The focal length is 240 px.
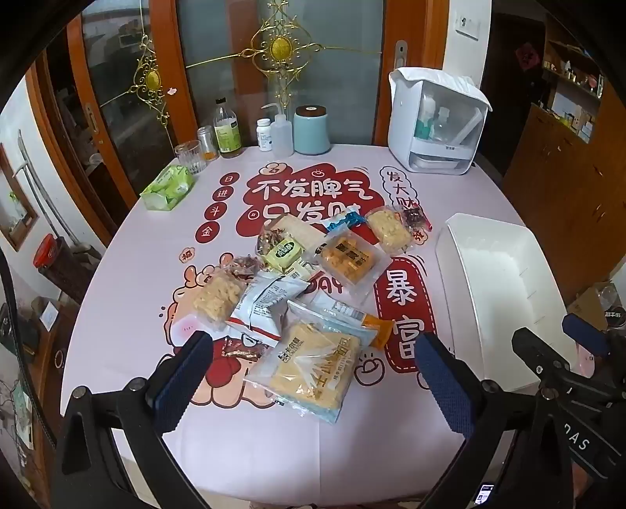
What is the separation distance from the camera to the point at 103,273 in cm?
41.1

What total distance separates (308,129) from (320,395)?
62.4cm

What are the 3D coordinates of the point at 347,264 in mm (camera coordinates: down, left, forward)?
(-2, -55, 366)

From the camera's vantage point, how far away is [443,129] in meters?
0.502

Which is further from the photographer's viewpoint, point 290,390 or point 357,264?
point 357,264

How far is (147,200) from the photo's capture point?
0.506 meters

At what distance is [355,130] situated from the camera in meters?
0.712

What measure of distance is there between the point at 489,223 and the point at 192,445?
62.8 centimetres

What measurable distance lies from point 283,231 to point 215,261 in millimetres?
139

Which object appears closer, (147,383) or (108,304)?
(147,383)

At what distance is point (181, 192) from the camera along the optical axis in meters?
0.545

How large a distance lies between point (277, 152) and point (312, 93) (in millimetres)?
226

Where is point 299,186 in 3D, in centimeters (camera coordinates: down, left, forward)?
(-18.9, 2.9, 55.8)

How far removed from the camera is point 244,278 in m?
0.373

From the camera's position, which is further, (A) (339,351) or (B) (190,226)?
(B) (190,226)

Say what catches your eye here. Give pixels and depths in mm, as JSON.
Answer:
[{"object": "pale rice-cracker pack", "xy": [389, 227], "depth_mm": 431}, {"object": "printed tablecloth", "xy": [129, 274], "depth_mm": 408}, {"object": "big yellow cracker pack", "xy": [313, 372], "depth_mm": 277}, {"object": "caramel-coloured cake pack", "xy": [350, 260], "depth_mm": 368}]

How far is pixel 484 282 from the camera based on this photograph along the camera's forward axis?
1.257 feet

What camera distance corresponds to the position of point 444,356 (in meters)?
0.083
